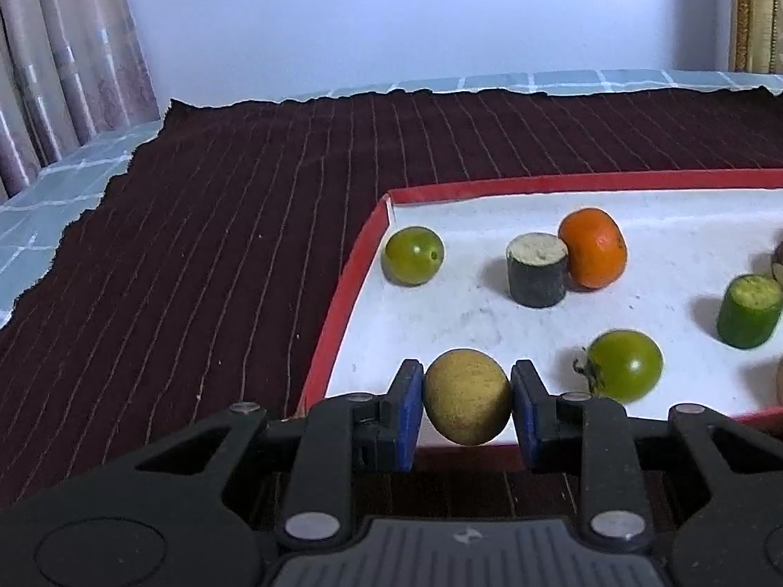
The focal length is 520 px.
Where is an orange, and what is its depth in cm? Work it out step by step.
Location: (589, 232)
Edges: (582, 208), (605, 285)
Size in pixels = sqrt((605 - 582)**2 + (285 - 208)**2) = 80 px
Physical size ~ 4.3 cm
Depth = focal length * physical size / size in pixels = 520 * 4.3 / 80 = 27.9 cm
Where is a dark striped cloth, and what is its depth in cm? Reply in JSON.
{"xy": [183, 301], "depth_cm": 31.1}
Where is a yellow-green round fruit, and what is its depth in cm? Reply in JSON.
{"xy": [465, 398], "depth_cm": 13.3}
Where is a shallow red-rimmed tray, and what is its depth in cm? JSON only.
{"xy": [694, 228], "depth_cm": 32.1}
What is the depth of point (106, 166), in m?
0.567
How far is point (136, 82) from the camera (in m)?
0.998
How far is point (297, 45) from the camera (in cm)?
92.8
